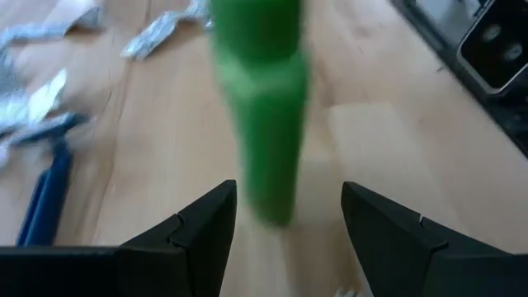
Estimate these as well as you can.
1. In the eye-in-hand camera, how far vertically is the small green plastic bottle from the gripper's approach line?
up by 5.2 cm
